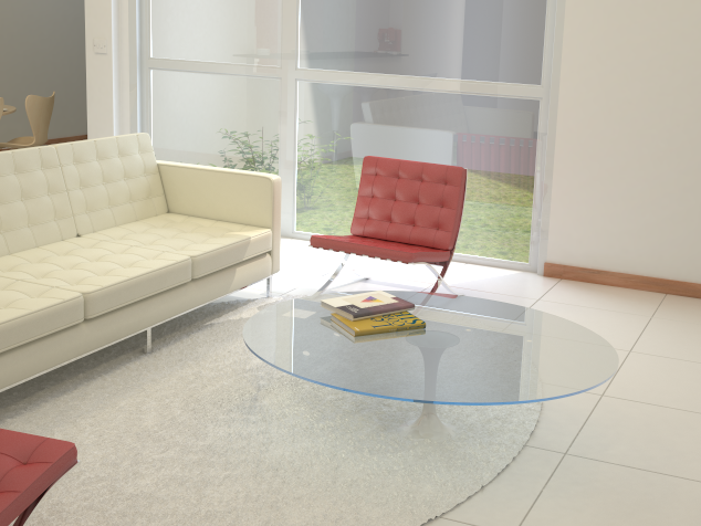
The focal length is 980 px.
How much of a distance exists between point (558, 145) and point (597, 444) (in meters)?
2.84

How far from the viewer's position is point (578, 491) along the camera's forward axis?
3.58 metres

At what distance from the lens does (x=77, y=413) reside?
418 centimetres

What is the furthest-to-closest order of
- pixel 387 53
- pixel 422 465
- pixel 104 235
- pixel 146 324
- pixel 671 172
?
pixel 387 53 > pixel 671 172 > pixel 104 235 > pixel 146 324 > pixel 422 465

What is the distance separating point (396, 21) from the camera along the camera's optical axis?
22.1 ft

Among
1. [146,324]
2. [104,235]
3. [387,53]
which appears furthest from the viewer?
[387,53]

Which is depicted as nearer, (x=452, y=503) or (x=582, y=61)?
(x=452, y=503)

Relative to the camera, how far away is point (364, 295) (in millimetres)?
4356

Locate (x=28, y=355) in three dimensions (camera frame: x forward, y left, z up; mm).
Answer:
(4108, 1297, -370)

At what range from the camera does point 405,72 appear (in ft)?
22.2

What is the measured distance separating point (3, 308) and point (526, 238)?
3.62 metres

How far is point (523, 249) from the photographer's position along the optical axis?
6.66 meters

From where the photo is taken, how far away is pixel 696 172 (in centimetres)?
598

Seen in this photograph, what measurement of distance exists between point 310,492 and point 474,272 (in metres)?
3.33

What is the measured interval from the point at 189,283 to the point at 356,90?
248cm

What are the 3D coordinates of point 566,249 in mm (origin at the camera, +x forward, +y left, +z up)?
(6461, -1446, 91)

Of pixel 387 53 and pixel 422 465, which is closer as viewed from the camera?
pixel 422 465

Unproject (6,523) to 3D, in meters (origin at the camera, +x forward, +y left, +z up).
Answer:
(2.72, 0.91, -0.69)

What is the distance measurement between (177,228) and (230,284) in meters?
0.52

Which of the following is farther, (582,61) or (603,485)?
(582,61)

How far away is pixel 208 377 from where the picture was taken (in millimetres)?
4585

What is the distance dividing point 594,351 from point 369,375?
947mm

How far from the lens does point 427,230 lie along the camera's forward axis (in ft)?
19.2
